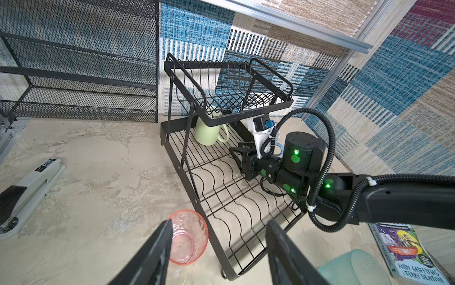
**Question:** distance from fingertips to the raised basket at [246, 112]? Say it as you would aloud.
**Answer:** Twenty-four centimetres.

